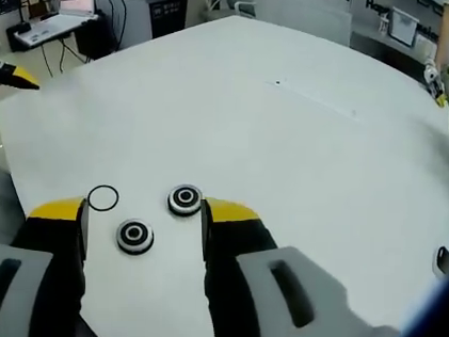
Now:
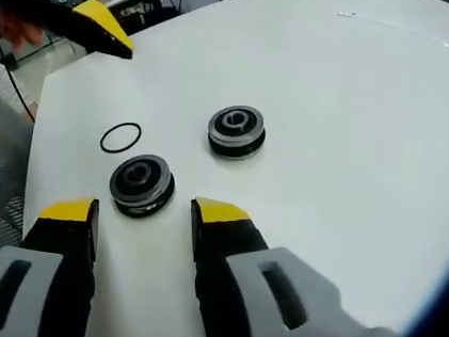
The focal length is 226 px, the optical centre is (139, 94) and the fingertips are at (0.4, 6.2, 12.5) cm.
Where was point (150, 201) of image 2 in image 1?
[142, 246]
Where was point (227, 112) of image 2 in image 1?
[180, 189]
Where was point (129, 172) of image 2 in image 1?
[128, 230]
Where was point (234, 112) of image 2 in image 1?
[184, 190]
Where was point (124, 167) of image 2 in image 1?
[124, 227]
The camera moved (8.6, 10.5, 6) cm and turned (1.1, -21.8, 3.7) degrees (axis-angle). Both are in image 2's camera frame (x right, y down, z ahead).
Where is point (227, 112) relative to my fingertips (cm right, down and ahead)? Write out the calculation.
In image 1: (180, 189)
Lens distortion: too large to triangulate
Estimated depth ≈ 16.2 cm
Right of the camera ≈ 6.7 cm
Down from the camera ≈ 1.4 cm
Offset = (right, down, depth) - fingertips = (6.7, 1.4, 16.2) - (0.4, 6.2, 12.5) = (6.3, -4.8, 3.7) cm
Would closing now pinch that exact spot? no
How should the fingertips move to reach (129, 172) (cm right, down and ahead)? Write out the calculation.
In image 1: (128, 230)
Lens distortion: noticeable, but triangulation still works here
Without the rotation = (128, 230) rotated by (-1.1, 21.8, -3.7) degrees = (227, 243)
Parallax in x = 227 - 129 = 98 px
Pixels from centre = 227 - 139 = 88 px
Depth = (focal length · move right - pixels from centre · move ahead) / parallax = (226 · 8.6 - 88 · 6) / 98 = (1943.6 - 528) / 98 = 1415.6 / 98 = 14.4 cm
Right of the camera ≈ -0.6 cm
Down from the camera ≈ 5.2 cm
Offset = (right, down, depth) - fingertips = (-0.6, 5.2, 14.4) - (0.4, 6.2, 12.5) = (-1.0, -1.0, 1.9) cm
Would closing now pinch that exact spot? no
